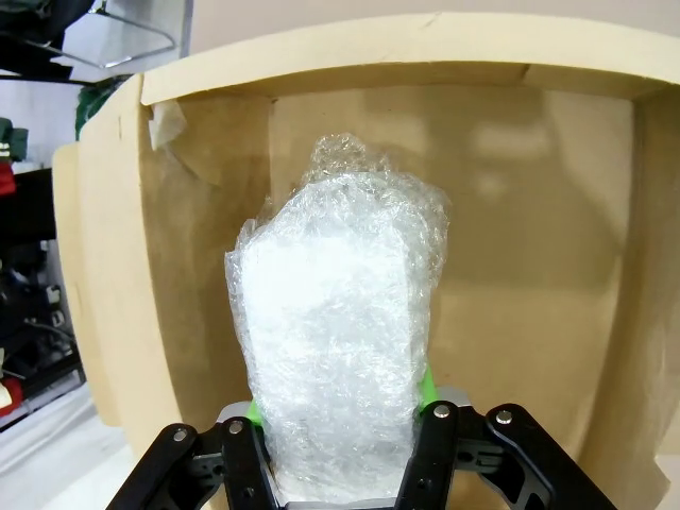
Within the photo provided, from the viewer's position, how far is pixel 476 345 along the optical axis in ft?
0.582

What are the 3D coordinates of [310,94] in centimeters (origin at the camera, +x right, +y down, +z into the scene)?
(-1.6, -8.1, 17.4)

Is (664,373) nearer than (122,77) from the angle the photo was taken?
Yes

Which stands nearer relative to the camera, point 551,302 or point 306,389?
point 306,389

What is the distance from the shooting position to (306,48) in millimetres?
83

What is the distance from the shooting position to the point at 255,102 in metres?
0.167

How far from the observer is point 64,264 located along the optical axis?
0.783 feet

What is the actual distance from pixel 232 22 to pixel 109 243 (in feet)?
0.441

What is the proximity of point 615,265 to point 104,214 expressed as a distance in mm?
233

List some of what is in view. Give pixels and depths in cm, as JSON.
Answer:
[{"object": "wrapped clock", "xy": [341, 341], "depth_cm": 10.2}]

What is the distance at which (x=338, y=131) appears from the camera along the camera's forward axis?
0.175 m

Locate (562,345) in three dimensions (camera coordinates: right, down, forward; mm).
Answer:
(106, 41, 164)

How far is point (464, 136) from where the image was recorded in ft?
0.515

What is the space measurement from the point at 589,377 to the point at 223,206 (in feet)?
0.639

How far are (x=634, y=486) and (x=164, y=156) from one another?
21.9 cm

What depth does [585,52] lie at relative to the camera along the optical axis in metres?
0.062

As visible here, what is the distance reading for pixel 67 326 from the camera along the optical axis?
1.776 meters

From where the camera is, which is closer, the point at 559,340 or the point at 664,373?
the point at 664,373
